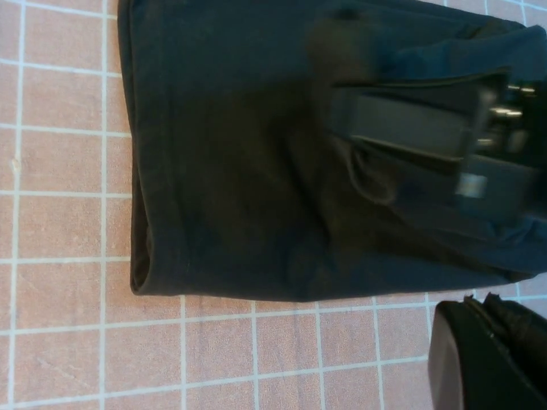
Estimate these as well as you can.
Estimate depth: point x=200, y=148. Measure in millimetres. 344
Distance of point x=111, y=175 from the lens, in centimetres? 32.6
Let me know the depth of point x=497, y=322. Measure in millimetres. 103
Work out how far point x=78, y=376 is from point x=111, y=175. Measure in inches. 4.8
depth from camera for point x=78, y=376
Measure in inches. 11.9
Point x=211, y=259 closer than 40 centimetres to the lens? yes
